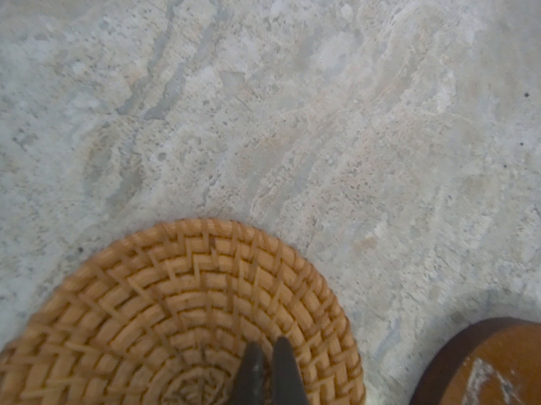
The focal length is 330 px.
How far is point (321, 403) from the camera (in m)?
0.10
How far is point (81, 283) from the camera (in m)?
0.09
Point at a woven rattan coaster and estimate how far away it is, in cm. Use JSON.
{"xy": [176, 337], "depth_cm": 9.3}
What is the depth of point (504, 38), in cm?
16.4
